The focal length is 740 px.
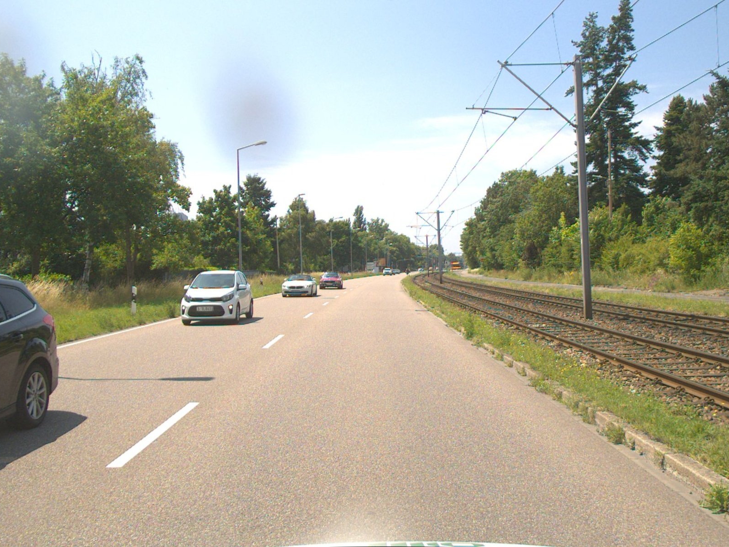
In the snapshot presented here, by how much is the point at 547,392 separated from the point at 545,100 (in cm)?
1414

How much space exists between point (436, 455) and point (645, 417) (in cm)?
210

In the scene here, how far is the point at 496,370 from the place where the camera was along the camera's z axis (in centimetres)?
1095

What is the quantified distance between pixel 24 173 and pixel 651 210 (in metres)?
55.9

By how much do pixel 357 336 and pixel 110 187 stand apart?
2364 cm

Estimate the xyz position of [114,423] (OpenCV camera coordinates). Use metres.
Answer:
(-2.46, 1.41, 7.35)

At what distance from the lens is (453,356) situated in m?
12.6

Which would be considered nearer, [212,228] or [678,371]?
[678,371]

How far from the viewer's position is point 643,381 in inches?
376

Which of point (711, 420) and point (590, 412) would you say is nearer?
point (711, 420)

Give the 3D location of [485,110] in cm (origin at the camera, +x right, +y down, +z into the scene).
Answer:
(351, -450, 2121)

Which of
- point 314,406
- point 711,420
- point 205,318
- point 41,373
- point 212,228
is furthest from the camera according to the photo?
point 212,228

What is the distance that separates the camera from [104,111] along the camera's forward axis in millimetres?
35991

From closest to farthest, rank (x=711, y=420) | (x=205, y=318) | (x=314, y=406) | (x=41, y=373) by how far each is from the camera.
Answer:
(x=711, y=420), (x=41, y=373), (x=314, y=406), (x=205, y=318)

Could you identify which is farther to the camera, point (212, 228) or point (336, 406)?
point (212, 228)

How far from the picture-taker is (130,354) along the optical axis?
43.9 feet

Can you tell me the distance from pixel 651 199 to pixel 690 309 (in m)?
51.3

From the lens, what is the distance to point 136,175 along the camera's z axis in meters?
33.5

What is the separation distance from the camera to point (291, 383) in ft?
32.0

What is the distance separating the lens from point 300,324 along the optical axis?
19851mm

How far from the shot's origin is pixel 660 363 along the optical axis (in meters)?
11.4

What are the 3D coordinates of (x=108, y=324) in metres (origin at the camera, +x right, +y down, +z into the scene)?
(-6.59, 1.26, 19.16)

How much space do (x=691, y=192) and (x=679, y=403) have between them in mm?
29995
